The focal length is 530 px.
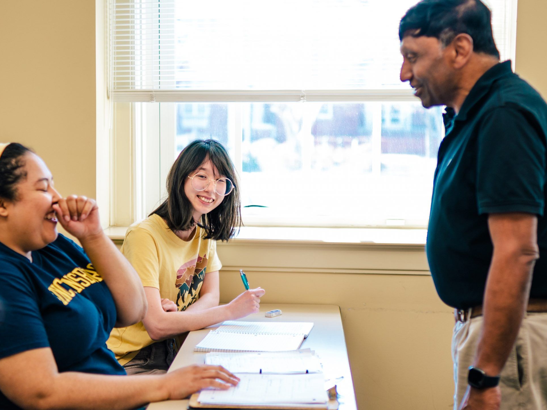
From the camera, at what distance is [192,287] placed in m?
2.09

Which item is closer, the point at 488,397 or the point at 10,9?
the point at 488,397

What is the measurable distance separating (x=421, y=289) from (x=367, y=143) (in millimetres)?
757

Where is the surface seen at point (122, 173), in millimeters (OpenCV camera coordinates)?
(-727, -153, 2527)

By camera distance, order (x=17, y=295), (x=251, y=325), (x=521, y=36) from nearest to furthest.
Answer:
(x=17, y=295) → (x=251, y=325) → (x=521, y=36)

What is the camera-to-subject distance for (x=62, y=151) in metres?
2.34

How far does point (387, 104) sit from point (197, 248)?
1185 mm

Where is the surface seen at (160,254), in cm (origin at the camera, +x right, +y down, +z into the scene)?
(-41, 18, 190)

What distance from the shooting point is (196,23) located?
96.7 inches

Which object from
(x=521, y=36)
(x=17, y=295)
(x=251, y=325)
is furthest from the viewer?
(x=521, y=36)

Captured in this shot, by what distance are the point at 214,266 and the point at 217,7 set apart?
46.8 inches

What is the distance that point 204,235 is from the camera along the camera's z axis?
2168 millimetres

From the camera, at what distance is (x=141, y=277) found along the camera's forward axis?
1787mm

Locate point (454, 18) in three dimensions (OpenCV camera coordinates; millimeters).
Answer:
(423, -437, 1276)

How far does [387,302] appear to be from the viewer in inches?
93.4

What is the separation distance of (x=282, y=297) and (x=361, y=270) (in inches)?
14.6

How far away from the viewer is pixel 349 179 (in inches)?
105

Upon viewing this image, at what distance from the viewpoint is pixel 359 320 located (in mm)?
2385

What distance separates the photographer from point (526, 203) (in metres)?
1.10

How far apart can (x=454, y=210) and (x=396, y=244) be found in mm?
1073

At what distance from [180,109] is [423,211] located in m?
1.30

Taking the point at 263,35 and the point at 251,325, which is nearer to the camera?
the point at 251,325

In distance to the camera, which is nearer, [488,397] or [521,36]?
[488,397]
